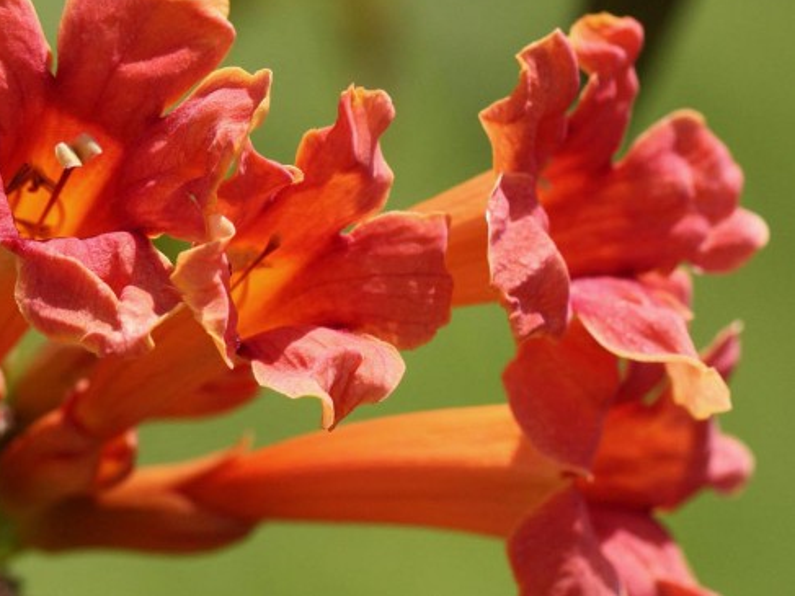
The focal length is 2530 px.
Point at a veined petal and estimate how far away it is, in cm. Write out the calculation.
Location: (368, 283)
Opposite edges: (242, 320), (444, 262)
Apparent size = √((444 - 242)² + (320 - 262)²) = 210 px
Real size ≈ 2.4 cm
Depth = focal length × real size / apparent size = 2530 × 2.4 / 210 = 28.9 cm
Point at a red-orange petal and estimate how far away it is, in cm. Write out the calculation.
Location: (655, 206)
Opposite edges: (552, 231), (741, 185)
Apparent size = √((741 - 552)² + (231 - 185)²) = 195 px
Real size ≈ 2.6 cm
Depth = focal length × real size / apparent size = 2530 × 2.6 / 195 = 33.7 cm
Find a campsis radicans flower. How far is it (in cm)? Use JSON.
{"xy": [253, 314], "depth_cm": 31.0}
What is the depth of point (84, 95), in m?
0.292
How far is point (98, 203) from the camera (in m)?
0.301
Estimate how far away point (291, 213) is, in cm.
29.5
